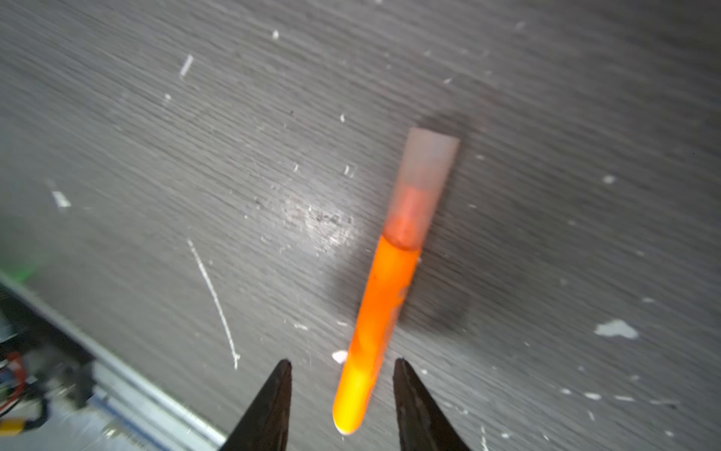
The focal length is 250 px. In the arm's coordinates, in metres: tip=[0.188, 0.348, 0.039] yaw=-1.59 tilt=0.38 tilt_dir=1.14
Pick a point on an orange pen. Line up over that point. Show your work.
Orange pen: at (383, 296)
Spot straight below the gripper: (352, 348)
Gap right in the image ~ 0.012 m
Gap up in the image ~ 0.026 m
Image right, in the arm's axes = (cos(yaw), sin(yaw)) = (cos(-1.59), sin(-1.59)) = (-0.019, -1.000)
Image up, in the arm's axes = (-sin(yaw), cos(yaw)) = (1.000, -0.019)
Move = gap right * image right + gap up * image up = 0.012 * (-0.019, -1.000) + 0.026 * (1.000, -0.019) = (0.026, -0.012) m
Target = tip + move = (0.188, 0.348) + (0.026, -0.012) = (0.214, 0.336) m
Length of the move = sqrt(0.026**2 + (-0.012)**2) = 0.029 m
Already lined up (within 0.02 m)? 0.029 >= 0.02, so no
